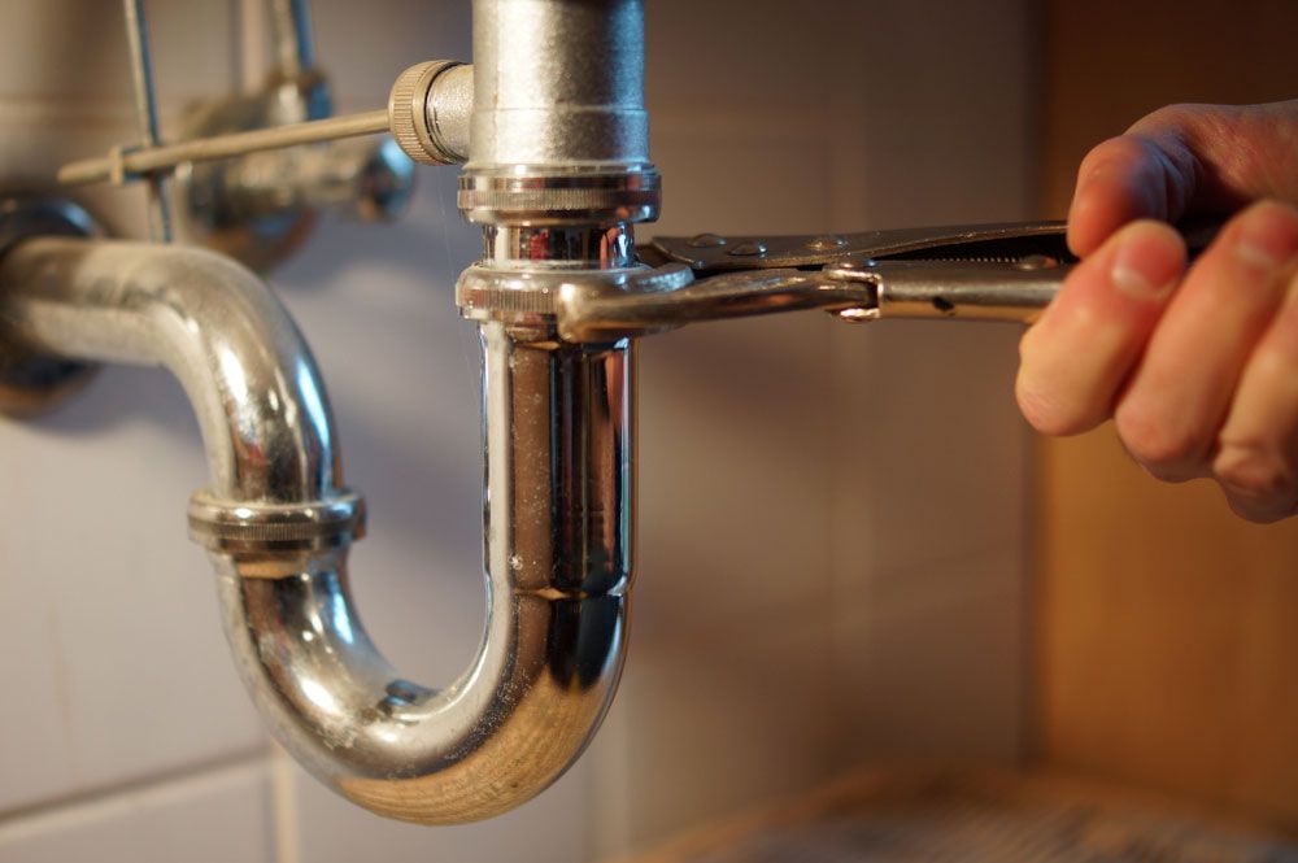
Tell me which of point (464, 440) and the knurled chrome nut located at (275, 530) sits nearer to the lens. knurled chrome nut located at (275, 530)
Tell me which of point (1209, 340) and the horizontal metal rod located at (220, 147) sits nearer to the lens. point (1209, 340)
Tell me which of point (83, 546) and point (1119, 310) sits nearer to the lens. point (1119, 310)
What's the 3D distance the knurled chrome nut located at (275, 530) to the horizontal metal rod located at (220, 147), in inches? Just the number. 4.1
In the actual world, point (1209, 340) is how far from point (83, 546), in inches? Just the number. 13.2
